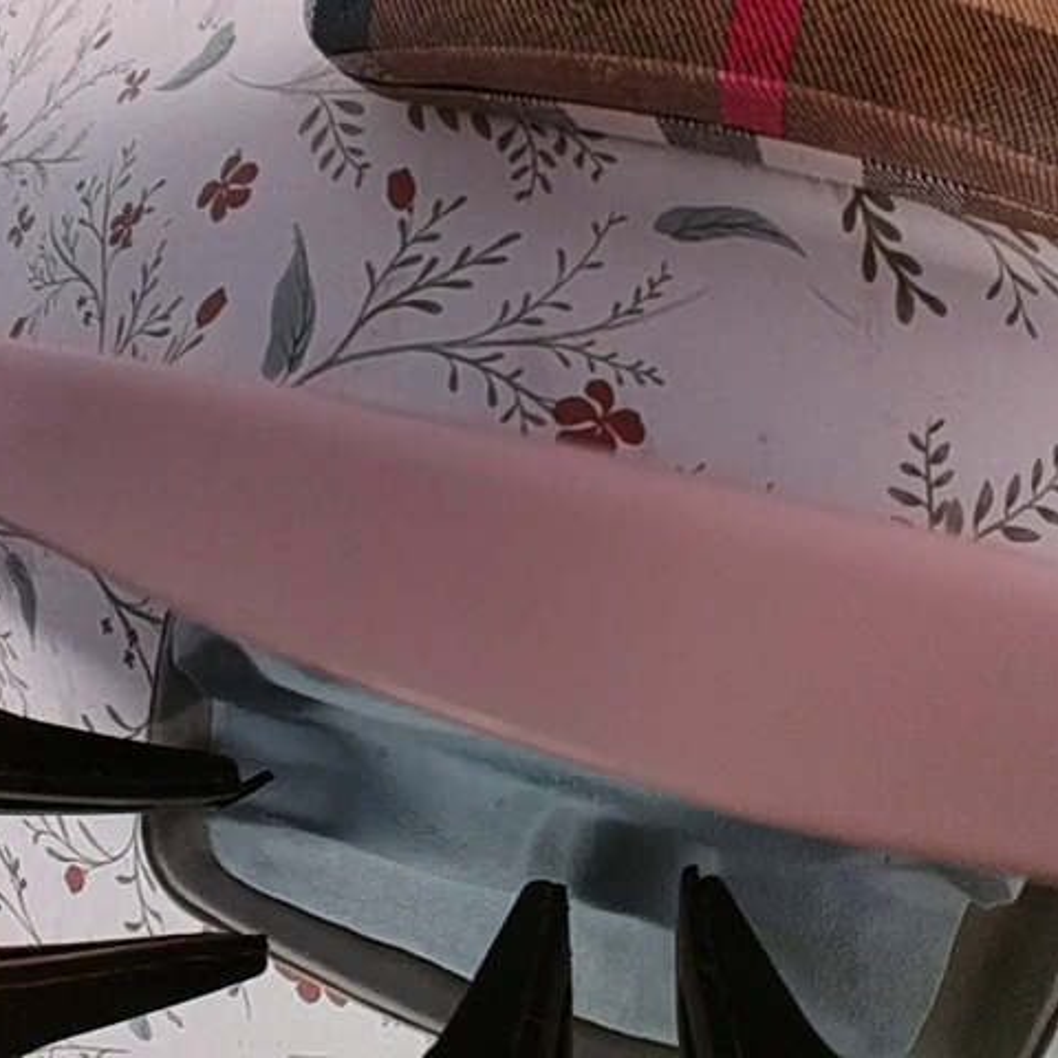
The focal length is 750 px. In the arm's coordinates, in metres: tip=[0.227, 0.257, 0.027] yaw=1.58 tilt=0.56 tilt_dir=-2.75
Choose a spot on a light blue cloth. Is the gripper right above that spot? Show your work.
Light blue cloth: at (400, 827)
Going straight down, the gripper lands at: (642, 873)
Gap right in the picture ≈ -0.042 m
Gap up in the picture ≈ 0.004 m
Picture right, in the arm's axes = (cos(yaw), sin(yaw)) = (cos(1.58), sin(1.58)) = (-0.009, 1.000)
Picture up, in the arm's axes = (-sin(yaw), cos(yaw)) = (-1.000, -0.009)
Move = gap right × picture right + gap up × picture up = -0.042 × (-0.009, 1.000) + 0.004 × (-1.000, -0.009) = (-0.004, -0.042) m
Target = tip + move = (0.227, 0.257) + (-0.004, -0.042) = (0.223, 0.215) m
Length of the move = √((-0.004)² + (-0.042)²) = 0.042 m
Lined up (within 0.02 m)? 0.042 ≥ 0.02, so no
